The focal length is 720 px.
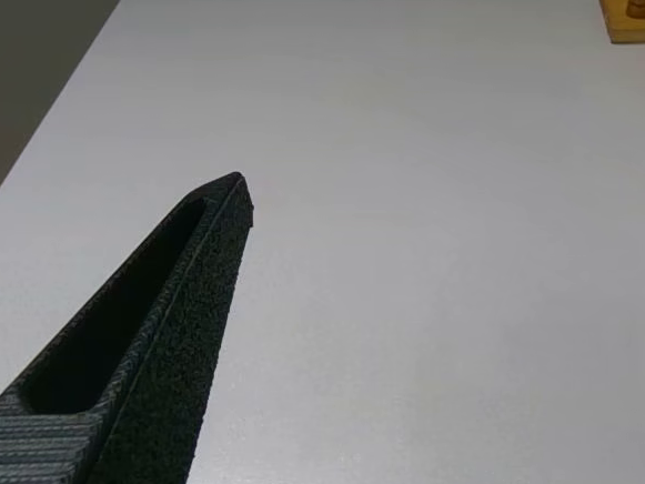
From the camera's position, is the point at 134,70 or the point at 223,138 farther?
the point at 134,70

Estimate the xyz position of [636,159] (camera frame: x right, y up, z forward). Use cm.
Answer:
(18.1, 4.8, 38.7)

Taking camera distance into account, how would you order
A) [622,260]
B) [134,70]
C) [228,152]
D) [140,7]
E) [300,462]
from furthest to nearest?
[140,7] → [134,70] → [228,152] → [622,260] → [300,462]

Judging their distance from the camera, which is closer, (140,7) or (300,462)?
(300,462)

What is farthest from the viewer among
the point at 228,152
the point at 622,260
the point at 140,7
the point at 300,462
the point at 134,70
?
the point at 140,7

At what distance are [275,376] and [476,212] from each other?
0.137 metres

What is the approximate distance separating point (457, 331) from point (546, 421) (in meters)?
0.061

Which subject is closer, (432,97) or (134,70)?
(432,97)

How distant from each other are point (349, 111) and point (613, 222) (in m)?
0.186

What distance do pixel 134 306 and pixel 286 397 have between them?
0.245 metres

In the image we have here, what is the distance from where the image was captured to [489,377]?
1.041ft

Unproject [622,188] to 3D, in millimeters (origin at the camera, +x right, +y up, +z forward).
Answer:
(166, 30, 374)

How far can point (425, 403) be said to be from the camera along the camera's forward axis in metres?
0.316

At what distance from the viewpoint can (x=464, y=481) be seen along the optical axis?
0.289 meters

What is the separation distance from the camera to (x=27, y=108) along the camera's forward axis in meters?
0.927

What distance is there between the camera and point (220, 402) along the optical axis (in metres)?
0.339

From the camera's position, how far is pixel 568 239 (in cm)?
35.9

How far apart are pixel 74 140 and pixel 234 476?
27.1cm

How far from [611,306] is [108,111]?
0.352 meters

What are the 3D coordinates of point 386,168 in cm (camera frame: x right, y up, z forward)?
(3.9, 4.3, 42.2)

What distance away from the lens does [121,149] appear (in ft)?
1.577

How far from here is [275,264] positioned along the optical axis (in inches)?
15.31

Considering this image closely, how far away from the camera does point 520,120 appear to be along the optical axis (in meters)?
0.428
